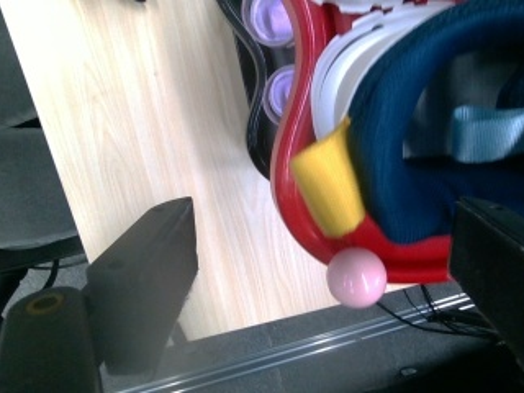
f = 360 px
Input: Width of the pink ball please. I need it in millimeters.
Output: 30 millimeters
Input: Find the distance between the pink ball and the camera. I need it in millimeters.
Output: 177 millimeters
